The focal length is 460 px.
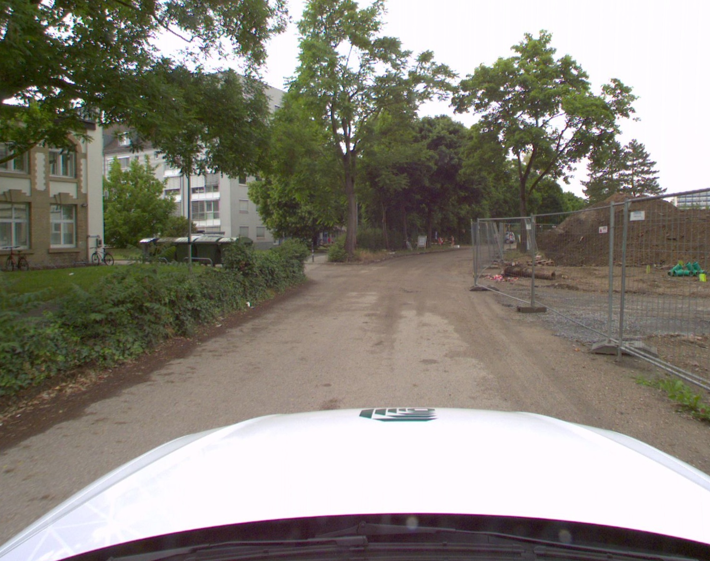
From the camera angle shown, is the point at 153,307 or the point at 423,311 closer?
the point at 153,307

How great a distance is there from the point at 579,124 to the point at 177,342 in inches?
740

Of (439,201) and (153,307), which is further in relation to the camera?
(439,201)

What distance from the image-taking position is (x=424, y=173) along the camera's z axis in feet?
108

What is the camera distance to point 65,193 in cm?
2482

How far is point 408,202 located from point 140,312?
27739 millimetres

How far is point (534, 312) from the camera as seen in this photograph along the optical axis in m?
8.98

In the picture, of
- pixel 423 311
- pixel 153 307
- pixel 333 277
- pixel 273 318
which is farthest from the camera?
pixel 333 277

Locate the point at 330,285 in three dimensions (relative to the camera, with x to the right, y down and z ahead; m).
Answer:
(-0.68, 0.12, 14.17)

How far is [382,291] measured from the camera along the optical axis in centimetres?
1258

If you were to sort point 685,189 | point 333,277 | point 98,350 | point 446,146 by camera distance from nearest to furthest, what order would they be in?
point 685,189 < point 98,350 < point 333,277 < point 446,146

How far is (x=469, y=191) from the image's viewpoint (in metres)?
38.5

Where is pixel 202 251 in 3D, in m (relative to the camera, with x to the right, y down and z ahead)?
(-6.94, -1.38, 21.90)

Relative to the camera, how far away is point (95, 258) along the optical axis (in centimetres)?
2626

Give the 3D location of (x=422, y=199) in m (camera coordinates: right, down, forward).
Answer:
(5.54, -6.53, 36.64)

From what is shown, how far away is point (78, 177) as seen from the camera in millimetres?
25328

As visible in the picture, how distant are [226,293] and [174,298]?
207 cm

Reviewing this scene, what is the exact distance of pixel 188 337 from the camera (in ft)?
23.5

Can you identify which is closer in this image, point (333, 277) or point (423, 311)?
point (423, 311)

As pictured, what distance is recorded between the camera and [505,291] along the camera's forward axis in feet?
36.0

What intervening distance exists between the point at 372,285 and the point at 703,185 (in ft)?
33.8

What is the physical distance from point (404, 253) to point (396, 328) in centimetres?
2315

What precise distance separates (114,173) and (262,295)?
119 ft
